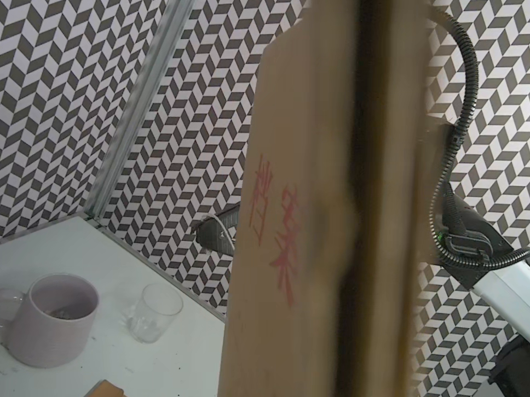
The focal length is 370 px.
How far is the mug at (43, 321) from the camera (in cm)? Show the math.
Real size ≈ 11.3 cm
Edge pixels: (33, 284), (56, 365)
Size in the image = √((56 - 33)² + (365 - 284)²) = 84 px
Distance = focal length × real size / size in the image = 370 × 11.3 / 84 = 49.8 cm
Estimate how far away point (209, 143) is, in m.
0.78
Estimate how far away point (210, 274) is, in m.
0.85
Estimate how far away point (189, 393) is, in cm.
61.6
